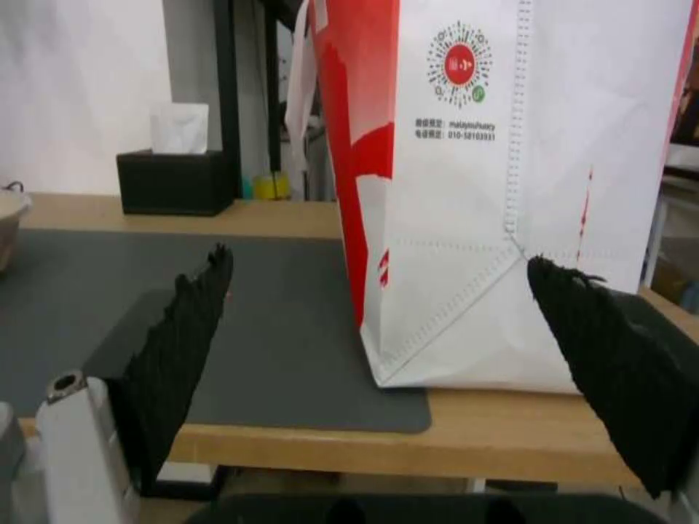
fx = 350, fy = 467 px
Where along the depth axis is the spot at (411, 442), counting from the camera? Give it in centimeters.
27.3cm
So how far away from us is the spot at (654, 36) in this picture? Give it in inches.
9.5in
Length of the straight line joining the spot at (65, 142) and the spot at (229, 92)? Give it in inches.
16.2in
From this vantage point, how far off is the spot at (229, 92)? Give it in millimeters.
938mm
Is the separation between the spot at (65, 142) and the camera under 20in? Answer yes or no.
no
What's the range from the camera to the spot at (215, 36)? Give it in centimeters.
98.9cm
